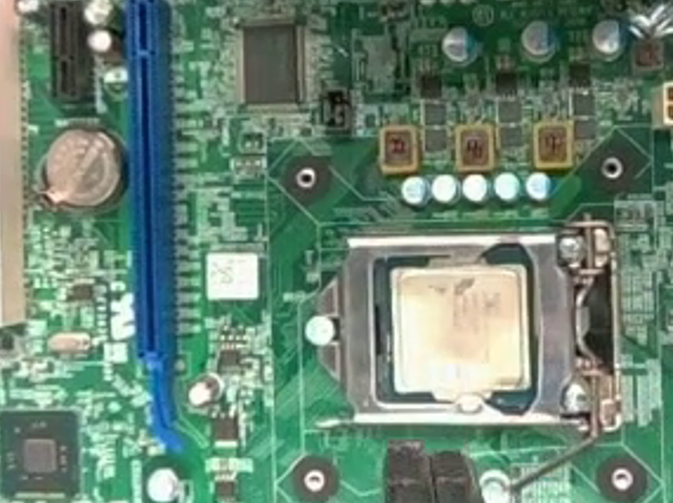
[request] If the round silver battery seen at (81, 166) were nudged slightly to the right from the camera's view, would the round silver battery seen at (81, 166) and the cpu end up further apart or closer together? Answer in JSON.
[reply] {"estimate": "closer together"}
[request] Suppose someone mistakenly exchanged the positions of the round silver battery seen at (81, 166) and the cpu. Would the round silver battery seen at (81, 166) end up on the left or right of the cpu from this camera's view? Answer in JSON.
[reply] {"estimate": "right"}
